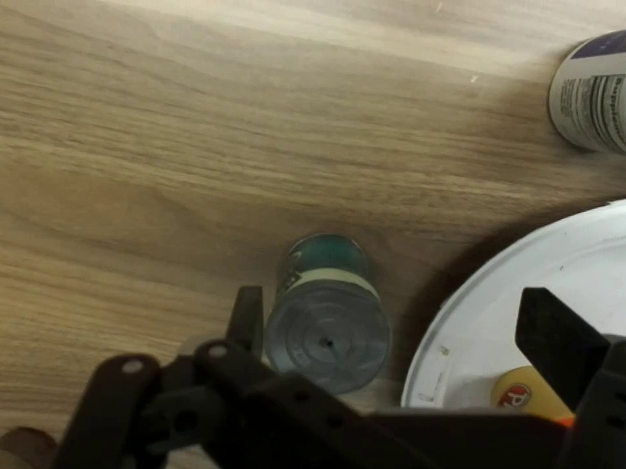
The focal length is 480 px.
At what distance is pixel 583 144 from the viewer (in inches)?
7.73

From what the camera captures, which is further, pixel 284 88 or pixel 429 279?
pixel 429 279

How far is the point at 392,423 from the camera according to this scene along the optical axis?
91mm

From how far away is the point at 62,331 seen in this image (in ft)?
0.793

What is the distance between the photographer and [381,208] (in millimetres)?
221

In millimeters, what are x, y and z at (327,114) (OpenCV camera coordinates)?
(6, -53, 210)

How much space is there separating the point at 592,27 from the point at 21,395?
0.325 metres

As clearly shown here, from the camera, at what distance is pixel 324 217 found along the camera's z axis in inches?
8.78

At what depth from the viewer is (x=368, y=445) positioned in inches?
3.01

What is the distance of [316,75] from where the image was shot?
20.6 centimetres

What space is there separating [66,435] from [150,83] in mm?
161

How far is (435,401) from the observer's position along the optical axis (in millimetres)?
231

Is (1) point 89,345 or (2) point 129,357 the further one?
(1) point 89,345

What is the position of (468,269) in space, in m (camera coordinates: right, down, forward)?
(0.074, 0.017, 0.229)

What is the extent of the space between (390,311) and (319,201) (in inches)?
2.58

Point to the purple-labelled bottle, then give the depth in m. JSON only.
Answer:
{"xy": [613, 98], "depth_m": 0.160}

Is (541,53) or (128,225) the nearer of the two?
(541,53)

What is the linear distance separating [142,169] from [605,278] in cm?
22.1
